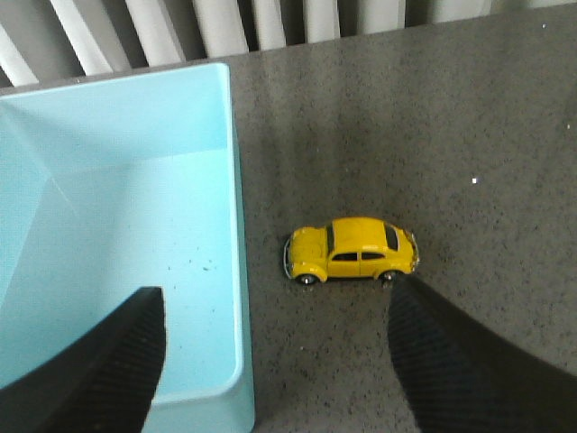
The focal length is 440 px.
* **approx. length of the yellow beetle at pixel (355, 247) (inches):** 4.4
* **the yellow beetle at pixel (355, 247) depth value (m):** 0.355
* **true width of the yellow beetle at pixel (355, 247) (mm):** 50
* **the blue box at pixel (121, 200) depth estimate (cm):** 47.1
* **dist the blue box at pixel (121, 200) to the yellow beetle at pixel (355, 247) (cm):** 26.1
